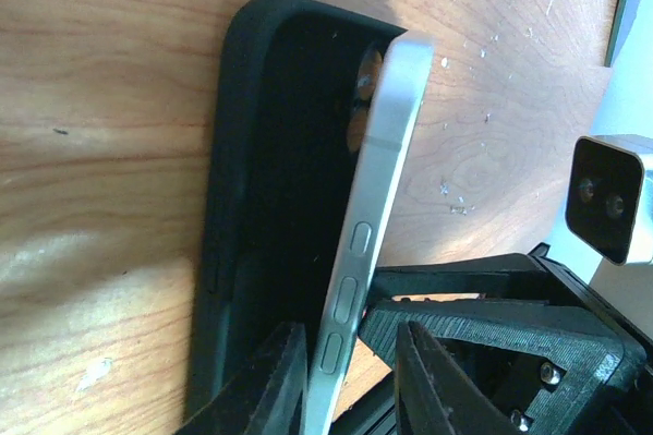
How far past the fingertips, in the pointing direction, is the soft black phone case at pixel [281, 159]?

3.1 cm.

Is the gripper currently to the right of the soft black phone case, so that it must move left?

Yes.

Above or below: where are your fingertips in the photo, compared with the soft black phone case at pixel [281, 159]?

Below.

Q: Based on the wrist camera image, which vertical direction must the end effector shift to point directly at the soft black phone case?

Up.

